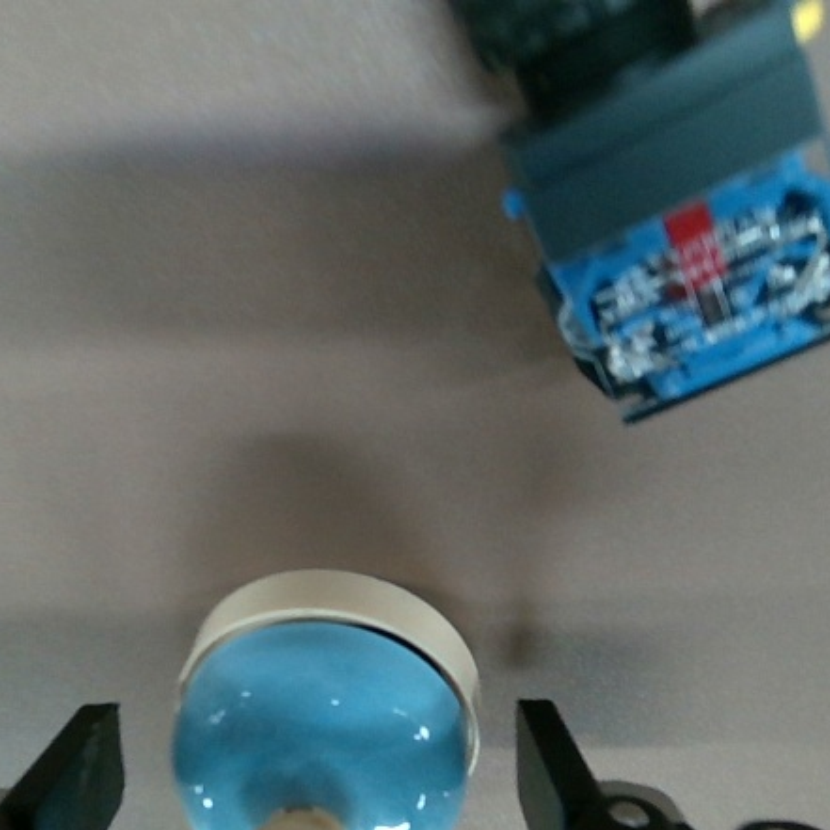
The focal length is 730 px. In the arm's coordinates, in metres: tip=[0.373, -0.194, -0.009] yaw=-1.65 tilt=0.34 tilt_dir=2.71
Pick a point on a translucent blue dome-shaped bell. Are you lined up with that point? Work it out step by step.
Translucent blue dome-shaped bell: at (326, 738)
Going straight down, the gripper lands at: (318, 717)
Offset right in the picture ≈ 0.008 m
Offset up in the picture ≈ 0.029 m (measured in the arm's xy plane; from this camera angle, the point appears below the landing spot)
Picture right, in the arm's axes = (cos(yaw), sin(yaw)) = (cos(-1.65), sin(-1.65)) = (-0.079, -0.997)
Picture up, in the arm's axes = (-sin(yaw), cos(yaw)) = (0.997, -0.079)
Move = offset right * picture right + offset up * picture up = 0.008 * (-0.079, -0.997) + 0.029 * (0.997, -0.079) = (0.028, -0.010) m
Target = tip + move = (0.373, -0.194) + (0.028, -0.010) = (0.401, -0.204) m
Distance to move = sqrt(0.028^2 + (-0.010)^2) = 0.030 m
Lined up (within 0.02 m)? 0.030 >= 0.02, so no
